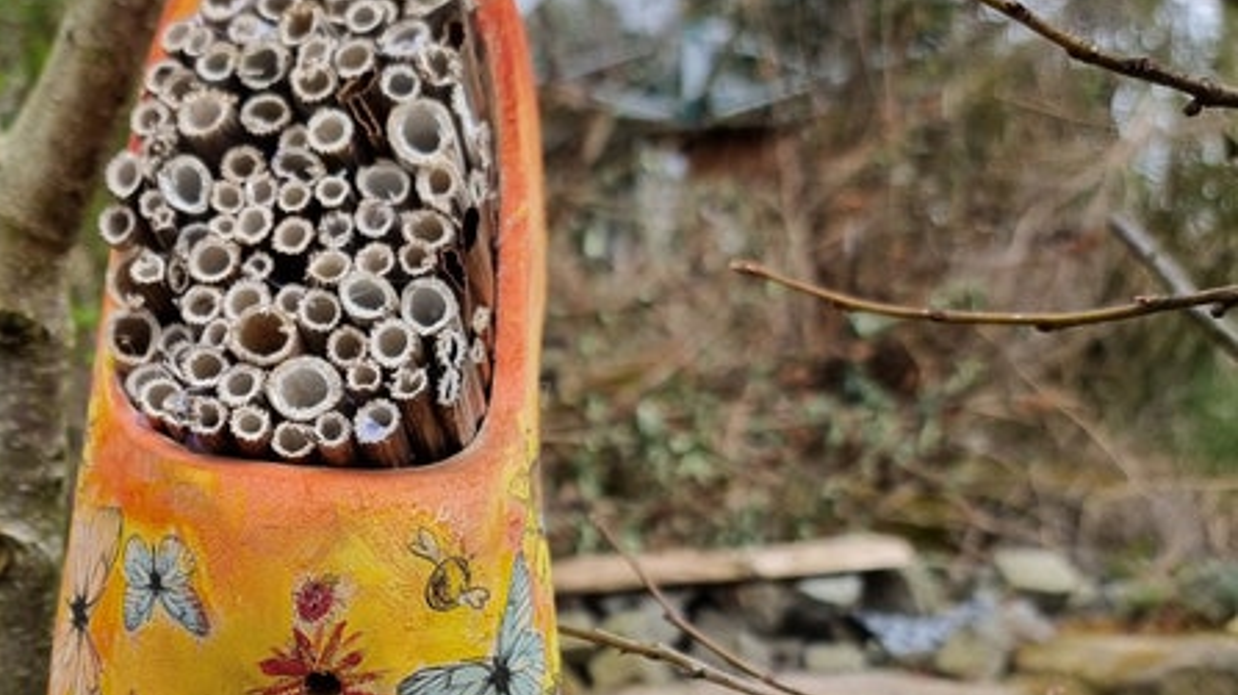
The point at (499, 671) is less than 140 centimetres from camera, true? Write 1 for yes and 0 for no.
1
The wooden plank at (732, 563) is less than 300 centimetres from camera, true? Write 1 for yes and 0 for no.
1
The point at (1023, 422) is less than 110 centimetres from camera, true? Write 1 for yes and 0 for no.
0
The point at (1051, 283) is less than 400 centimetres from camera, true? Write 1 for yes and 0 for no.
1
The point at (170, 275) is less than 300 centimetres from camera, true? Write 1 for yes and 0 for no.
1
